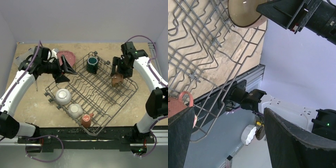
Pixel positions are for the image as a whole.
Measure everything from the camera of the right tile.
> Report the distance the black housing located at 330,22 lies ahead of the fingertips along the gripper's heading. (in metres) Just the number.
0.20
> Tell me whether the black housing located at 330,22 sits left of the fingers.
no
